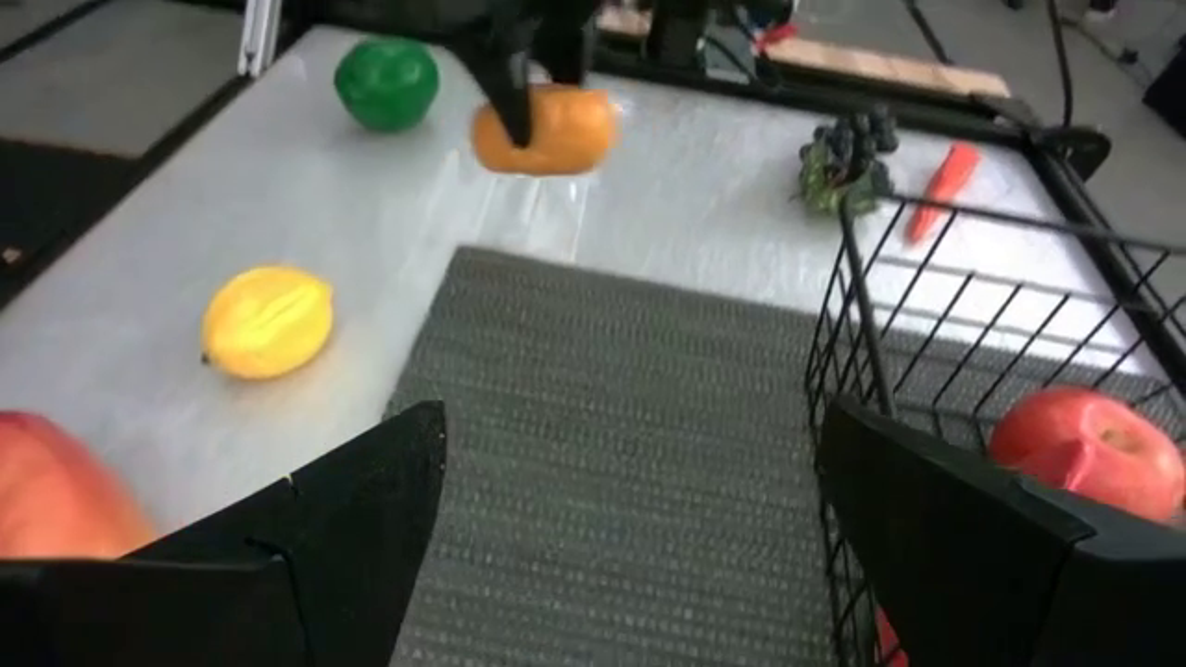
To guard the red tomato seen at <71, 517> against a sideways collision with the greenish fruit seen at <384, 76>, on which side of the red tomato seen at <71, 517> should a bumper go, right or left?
Right
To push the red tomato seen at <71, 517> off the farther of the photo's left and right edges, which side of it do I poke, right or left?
Left
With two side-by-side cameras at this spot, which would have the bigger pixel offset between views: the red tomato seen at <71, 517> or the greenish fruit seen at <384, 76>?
The red tomato
